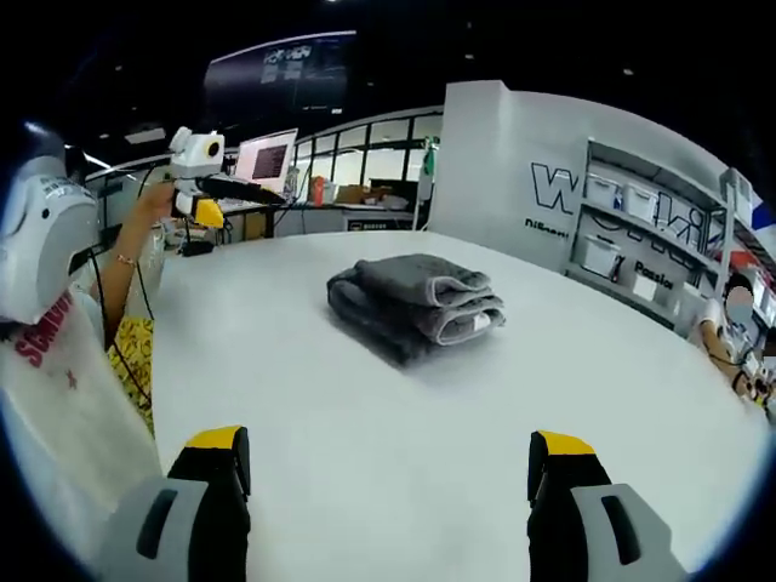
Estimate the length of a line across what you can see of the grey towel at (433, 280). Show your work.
Actual size ~ 16.2 cm
Endpoints: (358, 274), (488, 285)
Apparent size = sqrt((488 - 358)**2 + (285 - 274)**2) = 130 px
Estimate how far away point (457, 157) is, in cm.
243.3
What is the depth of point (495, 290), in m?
0.526
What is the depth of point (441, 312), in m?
0.248
